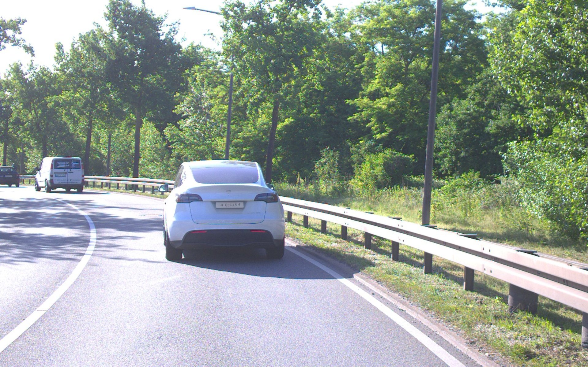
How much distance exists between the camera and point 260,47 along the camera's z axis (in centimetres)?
3040

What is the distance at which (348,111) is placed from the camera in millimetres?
61459

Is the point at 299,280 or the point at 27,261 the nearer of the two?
the point at 299,280

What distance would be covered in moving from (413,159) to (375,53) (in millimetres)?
11104

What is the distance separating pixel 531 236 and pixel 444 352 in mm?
15881

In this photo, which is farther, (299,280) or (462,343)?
(299,280)

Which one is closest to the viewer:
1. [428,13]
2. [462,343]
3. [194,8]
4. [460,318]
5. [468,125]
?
[462,343]

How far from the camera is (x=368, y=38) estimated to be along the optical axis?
60472mm

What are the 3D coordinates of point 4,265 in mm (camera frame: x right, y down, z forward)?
(-4387, 1306, 15993)

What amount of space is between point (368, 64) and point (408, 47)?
3956 millimetres

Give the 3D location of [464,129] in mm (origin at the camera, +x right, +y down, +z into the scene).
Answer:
(7449, -2159, 45231)

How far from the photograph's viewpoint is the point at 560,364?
24.4ft

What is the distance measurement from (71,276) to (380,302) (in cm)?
498

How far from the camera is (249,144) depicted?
63152 millimetres

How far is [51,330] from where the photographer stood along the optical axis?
31.9ft

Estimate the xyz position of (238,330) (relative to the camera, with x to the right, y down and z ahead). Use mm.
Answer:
(-498, 1389, 9721)

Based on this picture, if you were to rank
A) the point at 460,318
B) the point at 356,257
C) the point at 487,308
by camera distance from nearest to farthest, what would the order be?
the point at 460,318, the point at 487,308, the point at 356,257

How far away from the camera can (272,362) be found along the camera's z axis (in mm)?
8067

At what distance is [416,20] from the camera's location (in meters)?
56.1

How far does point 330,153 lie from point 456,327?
182 ft

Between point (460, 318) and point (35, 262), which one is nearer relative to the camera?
point (460, 318)

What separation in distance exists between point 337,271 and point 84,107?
53369mm

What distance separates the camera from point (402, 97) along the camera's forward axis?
5546 cm
